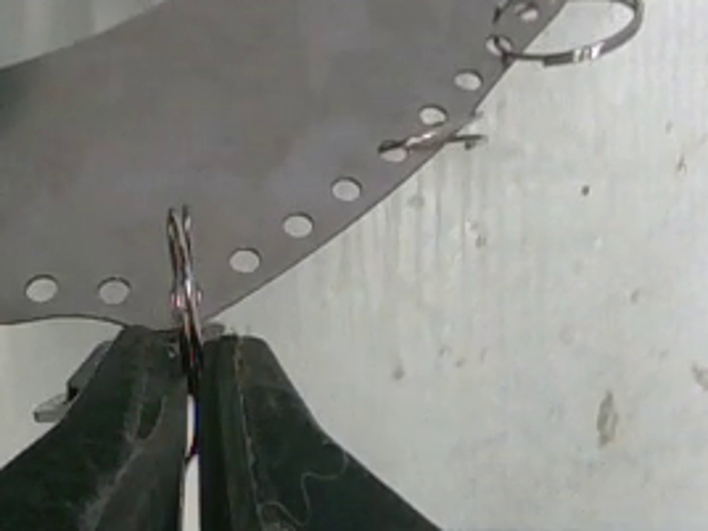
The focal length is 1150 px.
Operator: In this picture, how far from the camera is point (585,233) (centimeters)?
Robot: Somewhere near 25 cm.
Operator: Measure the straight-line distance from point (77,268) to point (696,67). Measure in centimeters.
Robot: They're about 15 cm apart.
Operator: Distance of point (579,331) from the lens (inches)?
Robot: That's 10 in.
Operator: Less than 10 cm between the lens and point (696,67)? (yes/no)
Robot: no
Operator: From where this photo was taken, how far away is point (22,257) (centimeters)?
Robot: Close to 15 cm.
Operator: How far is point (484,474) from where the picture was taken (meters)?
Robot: About 0.25 m.
